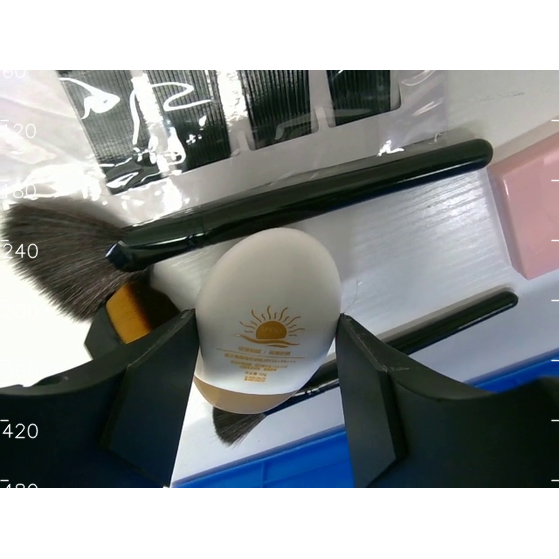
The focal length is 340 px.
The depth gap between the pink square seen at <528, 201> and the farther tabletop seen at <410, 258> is 2.3 centimeters.
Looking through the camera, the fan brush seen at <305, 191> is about 12.8 centimeters away.
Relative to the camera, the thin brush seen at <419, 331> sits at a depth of 16.7 centimeters.
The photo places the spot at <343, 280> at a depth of 15.7 centimeters.
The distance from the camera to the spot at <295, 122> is 12.0 centimeters.
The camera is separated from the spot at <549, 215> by 12.9 centimeters.
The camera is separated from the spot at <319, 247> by 12.7 centimeters.
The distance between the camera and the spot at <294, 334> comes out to 13.3 centimeters.
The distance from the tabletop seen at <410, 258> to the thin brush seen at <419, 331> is 4.0 centimeters.
